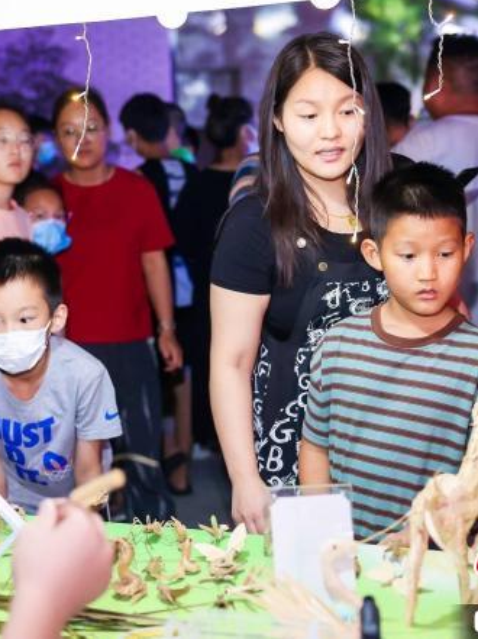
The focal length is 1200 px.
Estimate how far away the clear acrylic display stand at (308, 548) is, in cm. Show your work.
Edges: (335, 484), (342, 616)
Actual span ≈ 17.8 cm
Span in pixels = √((342 - 335)² + (616 - 484)²) = 132 px
Distance = focal length · actual span / span in pixels = 1200 · 17.8 / 132 = 161.8 cm
